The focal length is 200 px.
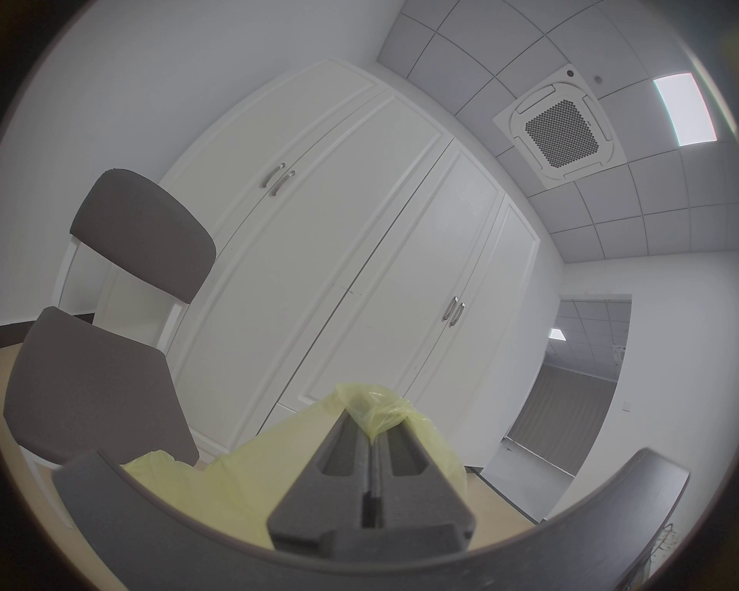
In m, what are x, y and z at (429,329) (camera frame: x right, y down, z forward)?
(0.226, 0.126, 0.729)

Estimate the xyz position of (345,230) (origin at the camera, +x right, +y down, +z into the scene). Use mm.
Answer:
(-77, -216, 630)

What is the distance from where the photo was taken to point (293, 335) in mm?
588

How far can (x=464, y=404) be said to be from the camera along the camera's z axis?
0.800 meters

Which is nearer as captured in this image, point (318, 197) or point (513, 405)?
point (318, 197)

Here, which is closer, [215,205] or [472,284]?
[215,205]

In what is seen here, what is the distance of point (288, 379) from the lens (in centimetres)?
58.5

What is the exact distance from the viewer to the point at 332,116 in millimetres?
601

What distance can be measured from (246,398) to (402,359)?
55.2cm

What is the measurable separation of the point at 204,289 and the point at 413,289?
690 millimetres

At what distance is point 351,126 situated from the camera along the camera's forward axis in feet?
2.049

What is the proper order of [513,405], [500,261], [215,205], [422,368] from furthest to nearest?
[513,405] → [500,261] → [422,368] → [215,205]

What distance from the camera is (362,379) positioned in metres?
0.656

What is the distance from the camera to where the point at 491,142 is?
4.882ft

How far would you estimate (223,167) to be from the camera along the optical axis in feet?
1.645

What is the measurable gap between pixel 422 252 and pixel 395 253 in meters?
0.110

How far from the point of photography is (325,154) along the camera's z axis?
601 millimetres

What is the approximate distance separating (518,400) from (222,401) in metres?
2.665

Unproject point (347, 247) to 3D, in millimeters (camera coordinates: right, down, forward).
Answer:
(-70, -158, 633)

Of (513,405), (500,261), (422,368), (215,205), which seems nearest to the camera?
(215,205)

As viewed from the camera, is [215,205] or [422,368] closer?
[215,205]

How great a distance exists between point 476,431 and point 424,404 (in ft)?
4.793

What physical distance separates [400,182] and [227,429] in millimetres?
1089
